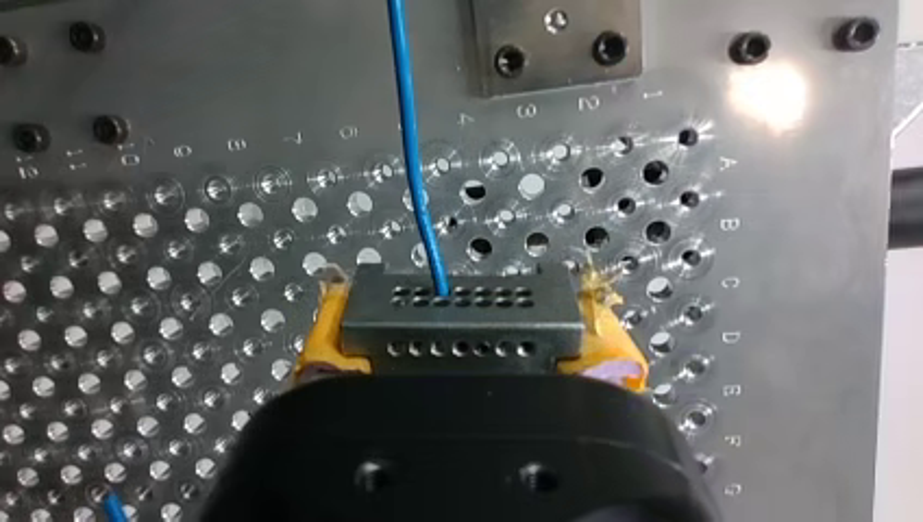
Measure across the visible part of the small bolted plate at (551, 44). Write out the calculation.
Actual span ~ 5.1 cm
Opposite edges: (477, 48), (641, 48)
Span in the image = 641 - 477 = 164 px
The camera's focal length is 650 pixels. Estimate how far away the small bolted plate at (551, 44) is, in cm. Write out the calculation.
Distance from the camera = focal length * actual span / span in the image = 650 * 5.1 / 164 = 20.2 cm
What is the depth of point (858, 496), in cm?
23.9
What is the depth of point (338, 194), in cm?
23.0
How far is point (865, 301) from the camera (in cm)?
22.0
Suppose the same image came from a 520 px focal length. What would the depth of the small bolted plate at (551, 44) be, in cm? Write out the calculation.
Distance from the camera = focal length * actual span / span in the image = 520 * 5.1 / 164 = 16.2 cm
